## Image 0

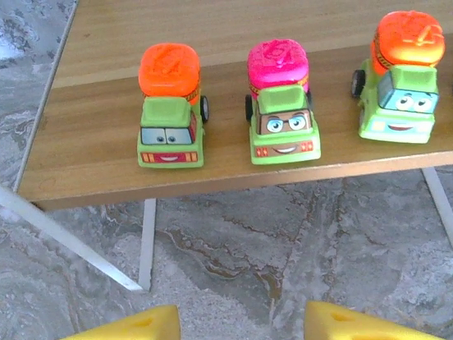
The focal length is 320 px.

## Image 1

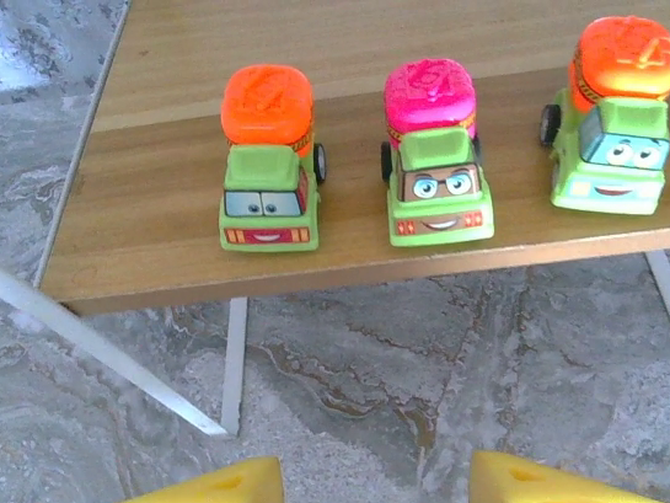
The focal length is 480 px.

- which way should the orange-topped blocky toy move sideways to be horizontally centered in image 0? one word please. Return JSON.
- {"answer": "left"}
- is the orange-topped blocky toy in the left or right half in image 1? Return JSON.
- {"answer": "right"}
